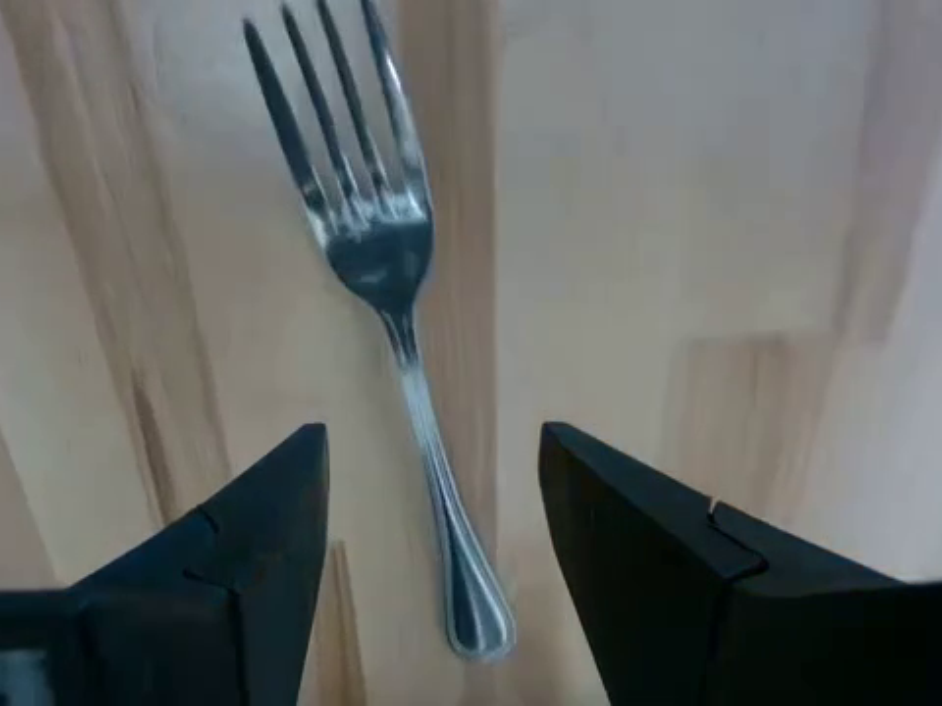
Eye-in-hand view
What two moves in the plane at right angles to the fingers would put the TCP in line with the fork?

Left: 1.4 cm; up: 3.0 cm

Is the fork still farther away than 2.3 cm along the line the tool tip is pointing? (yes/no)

Yes

